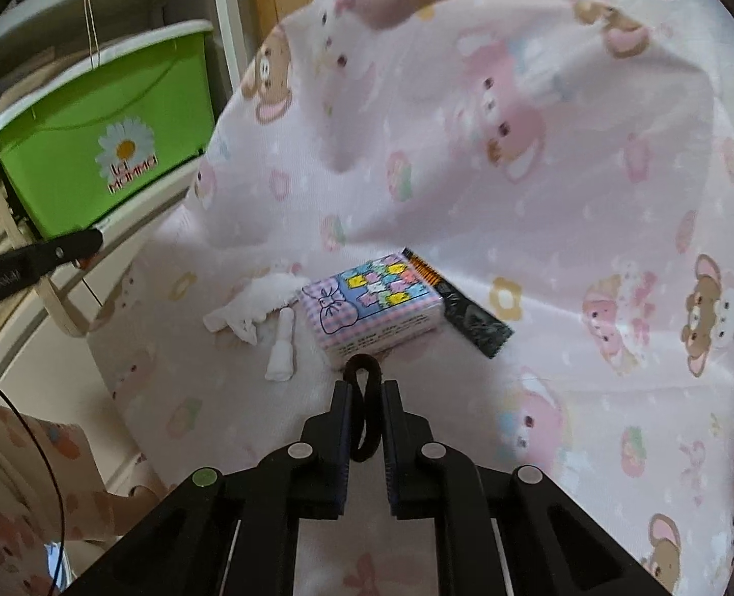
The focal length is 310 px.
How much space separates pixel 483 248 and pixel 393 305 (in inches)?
3.06

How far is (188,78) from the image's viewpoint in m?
0.39

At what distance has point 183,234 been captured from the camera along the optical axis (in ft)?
0.89

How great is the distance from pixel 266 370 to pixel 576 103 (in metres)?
0.23

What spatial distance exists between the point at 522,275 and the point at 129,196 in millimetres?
577

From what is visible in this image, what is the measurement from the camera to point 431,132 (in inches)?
6.47

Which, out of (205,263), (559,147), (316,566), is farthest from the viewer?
(205,263)

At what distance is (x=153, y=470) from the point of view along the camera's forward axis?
0.13m

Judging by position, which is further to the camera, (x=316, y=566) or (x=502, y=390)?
(x=502, y=390)

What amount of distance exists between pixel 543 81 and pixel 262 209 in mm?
229

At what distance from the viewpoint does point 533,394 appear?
15.1 centimetres

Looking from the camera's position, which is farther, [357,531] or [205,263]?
[205,263]

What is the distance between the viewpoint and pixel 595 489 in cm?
10.4

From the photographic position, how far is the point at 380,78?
0.540ft

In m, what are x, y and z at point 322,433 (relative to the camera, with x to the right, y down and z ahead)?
(-0.013, 0.038, 0.081)

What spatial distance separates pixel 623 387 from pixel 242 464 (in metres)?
0.23

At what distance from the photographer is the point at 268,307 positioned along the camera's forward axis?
205 millimetres

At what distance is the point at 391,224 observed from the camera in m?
0.22

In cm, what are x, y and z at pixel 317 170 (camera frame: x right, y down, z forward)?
(-4.0, -10.3, 23.6)

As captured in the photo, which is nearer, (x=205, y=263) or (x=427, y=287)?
(x=427, y=287)

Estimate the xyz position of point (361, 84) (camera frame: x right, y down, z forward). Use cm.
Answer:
(-0.3, -14.0, 17.0)

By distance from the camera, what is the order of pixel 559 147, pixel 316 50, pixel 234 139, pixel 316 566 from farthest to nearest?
1. pixel 234 139
2. pixel 316 50
3. pixel 559 147
4. pixel 316 566

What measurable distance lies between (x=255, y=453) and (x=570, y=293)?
216 millimetres
